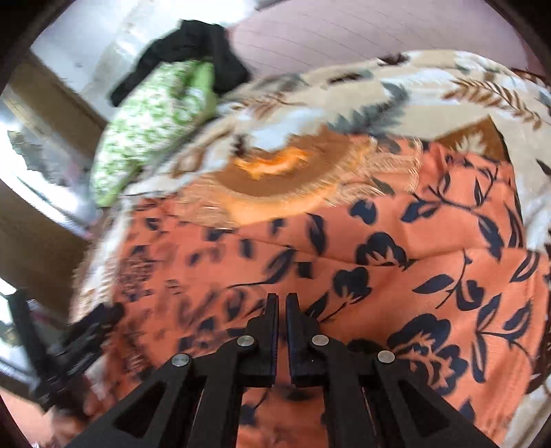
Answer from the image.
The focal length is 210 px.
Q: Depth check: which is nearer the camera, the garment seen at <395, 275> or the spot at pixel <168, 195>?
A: the garment seen at <395, 275>
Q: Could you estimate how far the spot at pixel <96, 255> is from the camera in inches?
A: around 18.1 inches
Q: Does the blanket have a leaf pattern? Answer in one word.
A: Yes
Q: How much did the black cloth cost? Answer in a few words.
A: Can't tell from the photo
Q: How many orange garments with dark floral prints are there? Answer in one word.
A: One
